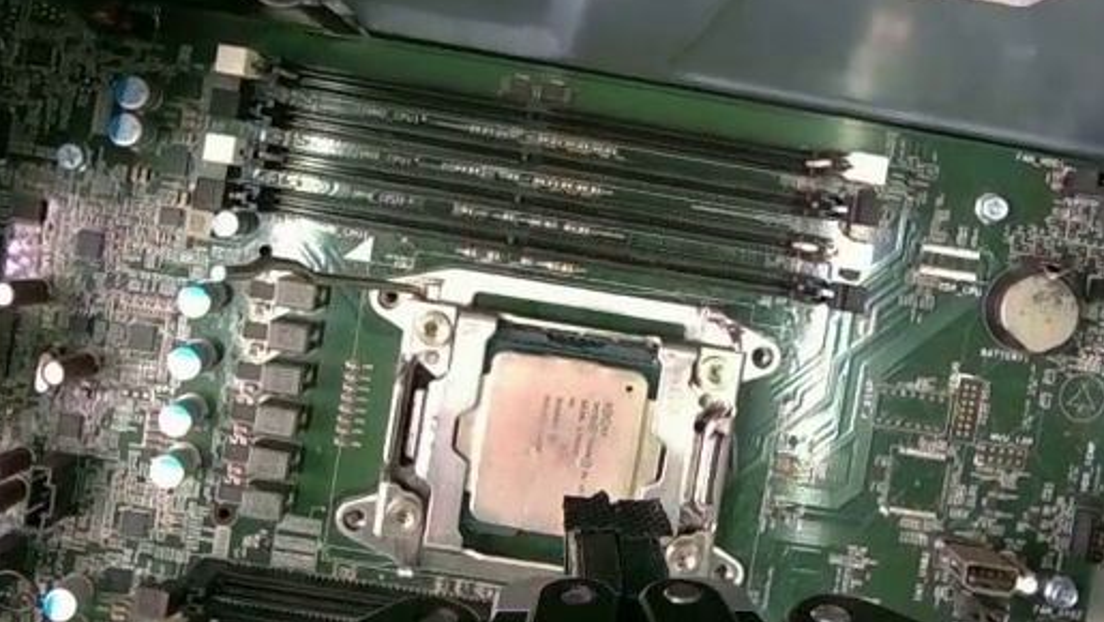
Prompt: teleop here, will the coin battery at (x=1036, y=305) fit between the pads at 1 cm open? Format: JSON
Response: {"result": false}

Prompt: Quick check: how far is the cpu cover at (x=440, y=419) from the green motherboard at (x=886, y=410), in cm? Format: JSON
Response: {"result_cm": 11.4}

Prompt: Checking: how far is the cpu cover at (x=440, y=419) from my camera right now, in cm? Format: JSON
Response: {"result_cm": 20.6}

